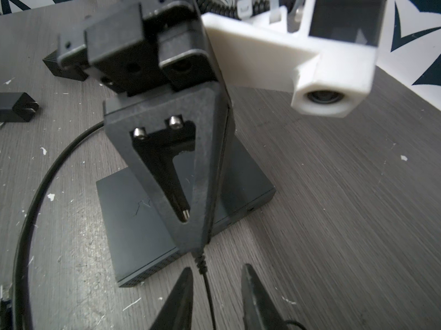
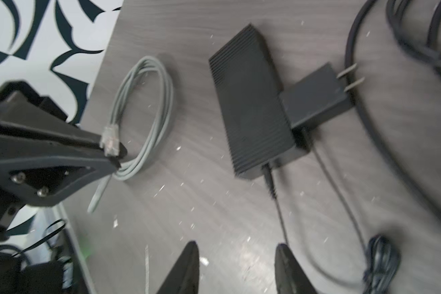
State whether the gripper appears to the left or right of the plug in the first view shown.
right
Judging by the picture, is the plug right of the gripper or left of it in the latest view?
right
